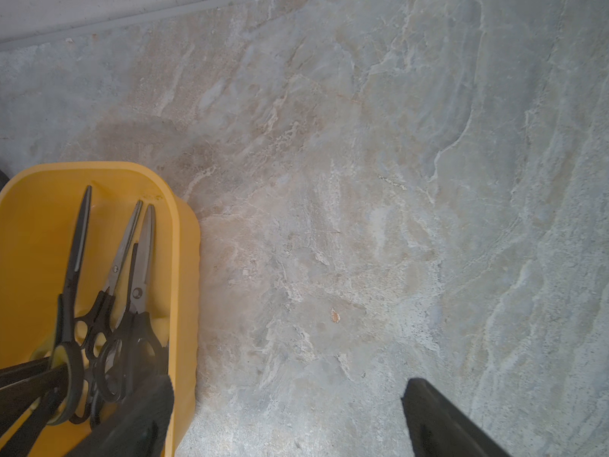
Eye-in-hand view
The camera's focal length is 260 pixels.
Report the distance the scissors at 131,338 lies ahead of the fingertips along the gripper's heading.
A. 0.118 metres
B. 0.031 metres
C. 0.061 metres
D. 0.229 metres
=> A.
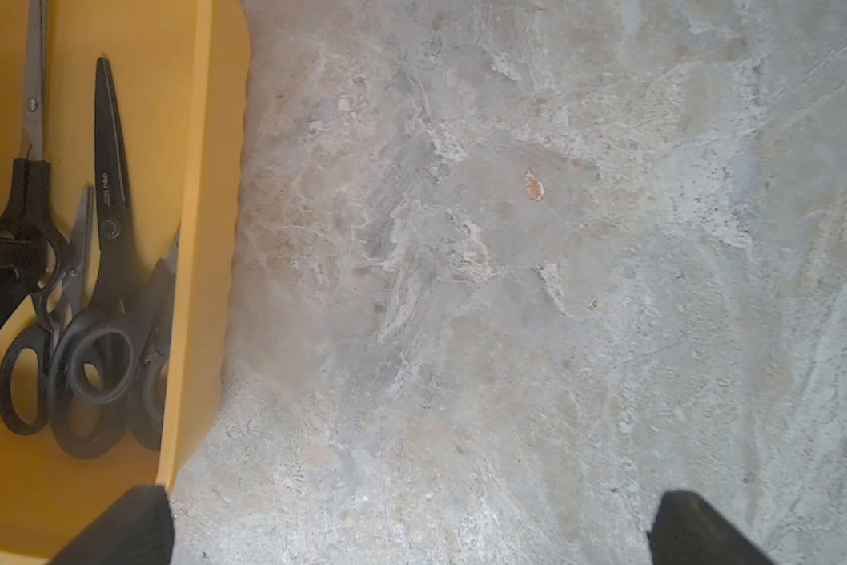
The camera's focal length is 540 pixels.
Report the distance the scissors at 24,221 lies ahead of the fingertips along the gripper's heading.
A. 0.108 metres
B. 0.046 metres
C. 0.071 metres
D. 0.165 metres
=> D.
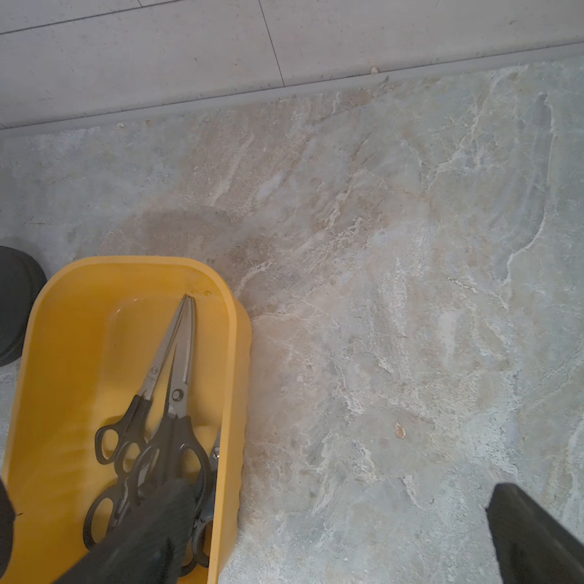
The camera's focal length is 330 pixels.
Report the distance the black round stand at 14,276 lies ahead of the fingertips along the gripper's heading.
A. 0.054 metres
B. 0.488 metres
C. 0.113 metres
D. 0.234 metres
=> D.
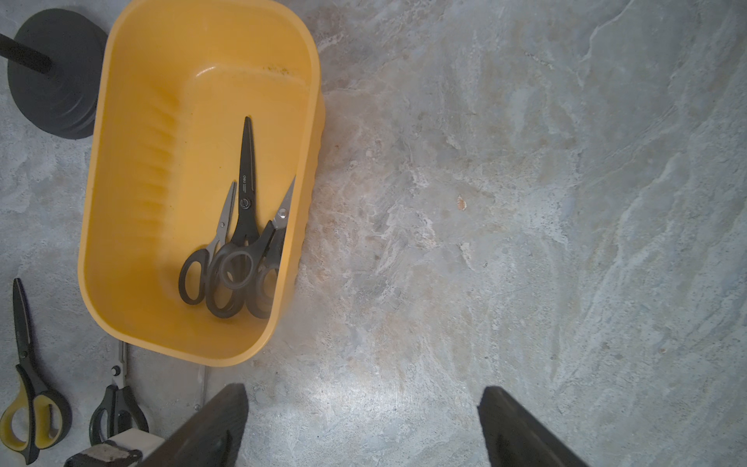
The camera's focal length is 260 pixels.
Report the distance the scissors at 118,406 lies ahead of the fingertips along the gripper's heading.
A. 0.111 metres
B. 0.208 metres
=> A.
